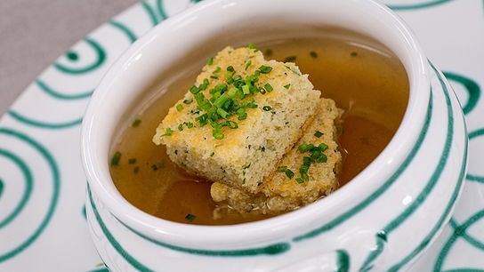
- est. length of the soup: 9.8 centimetres.
